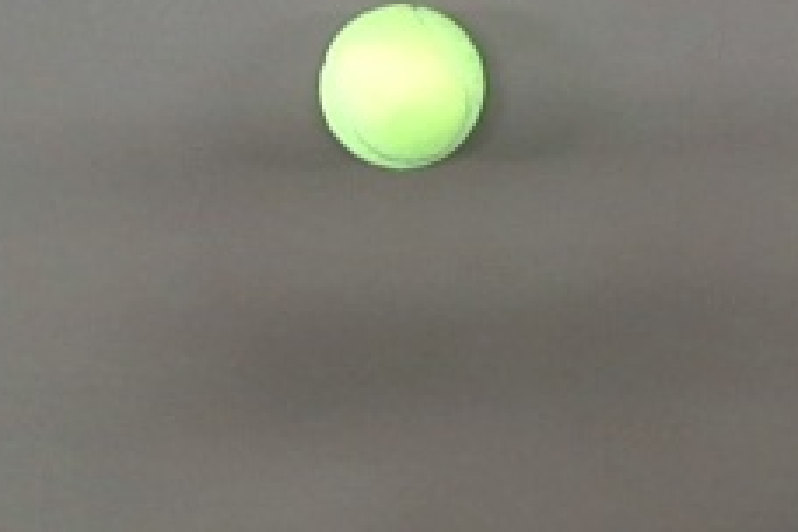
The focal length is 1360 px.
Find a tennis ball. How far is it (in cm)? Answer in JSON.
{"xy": [404, 82], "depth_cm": 52.4}
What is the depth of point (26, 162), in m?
0.586
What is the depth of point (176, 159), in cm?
58.6
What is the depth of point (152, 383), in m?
0.613
